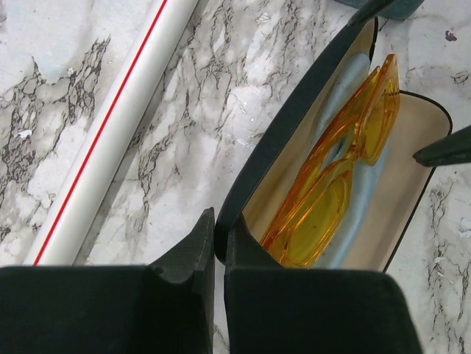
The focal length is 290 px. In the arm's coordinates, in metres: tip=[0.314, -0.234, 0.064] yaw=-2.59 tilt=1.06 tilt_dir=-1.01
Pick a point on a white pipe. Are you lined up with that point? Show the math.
White pipe: pixel (57, 243)
Spot straight below the gripper: (224, 217)
Offset right in the image ≈ -0.099 m
Offset up in the image ≈ -0.014 m
Image right, in the arm's axes = (cos(yaw), sin(yaw)) = (cos(-2.59), sin(-2.59)) = (-0.852, -0.524)
Image up, in the arm's axes = (-sin(yaw), cos(yaw)) = (0.524, -0.852)
Move = offset right · image right + offset up · image up = -0.099 · (-0.852, -0.524) + (-0.014) · (0.524, -0.852) = (0.077, 0.064) m
Goal = tip + move = (0.314, -0.234) + (0.077, 0.064) = (0.391, -0.170) m
Distance to move = √(0.077² + 0.064²) = 0.100 m
Lined up (within 0.02 m)? 0.100 ≥ 0.02, so no
